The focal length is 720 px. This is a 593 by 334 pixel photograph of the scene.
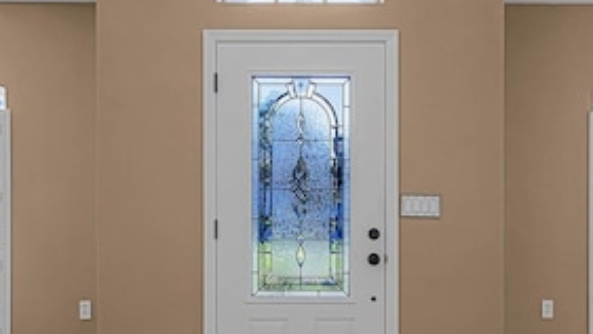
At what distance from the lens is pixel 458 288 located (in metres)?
4.07

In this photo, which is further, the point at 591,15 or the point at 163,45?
the point at 591,15

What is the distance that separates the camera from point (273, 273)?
4129 millimetres

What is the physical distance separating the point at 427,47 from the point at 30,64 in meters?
2.72

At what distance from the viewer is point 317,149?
415 cm

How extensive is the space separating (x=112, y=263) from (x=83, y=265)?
96cm

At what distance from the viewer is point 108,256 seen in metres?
4.08

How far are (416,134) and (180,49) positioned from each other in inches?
56.3

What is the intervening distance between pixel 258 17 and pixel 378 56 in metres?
0.72

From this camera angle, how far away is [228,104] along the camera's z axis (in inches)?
162

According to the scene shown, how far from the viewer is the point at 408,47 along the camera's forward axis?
4.12 meters

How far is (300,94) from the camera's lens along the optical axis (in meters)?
4.15

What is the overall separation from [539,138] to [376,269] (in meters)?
1.71

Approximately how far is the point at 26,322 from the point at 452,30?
11.1ft

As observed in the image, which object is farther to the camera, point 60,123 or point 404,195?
point 60,123

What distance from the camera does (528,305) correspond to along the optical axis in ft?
16.2

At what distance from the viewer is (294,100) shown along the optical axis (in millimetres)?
4157

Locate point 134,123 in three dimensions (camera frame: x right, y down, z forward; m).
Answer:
(-0.92, -0.24, 4.11)

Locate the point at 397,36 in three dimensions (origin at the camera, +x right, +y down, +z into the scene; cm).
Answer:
(58, -74, 412)

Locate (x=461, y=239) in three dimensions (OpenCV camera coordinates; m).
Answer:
(0.94, 0.42, 4.09)

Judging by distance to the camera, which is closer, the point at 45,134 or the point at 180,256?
the point at 180,256
